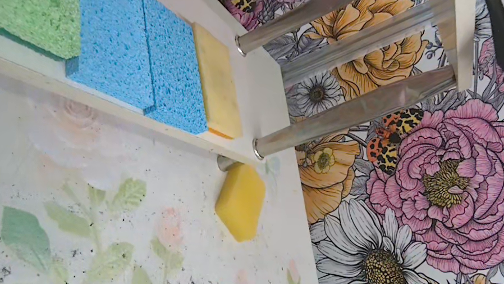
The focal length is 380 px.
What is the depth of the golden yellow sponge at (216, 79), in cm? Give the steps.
Physical size ≈ 12.0 cm
Endpoints: (208, 32), (227, 138)
Size in the image = √((227 - 208)² + (138 - 32)²) = 108 px
Depth = focal length · physical size / size in the image = 380 · 12.0 / 108 = 42.2 cm
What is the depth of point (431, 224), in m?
0.819
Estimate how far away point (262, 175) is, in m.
0.691
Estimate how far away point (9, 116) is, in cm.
30.0
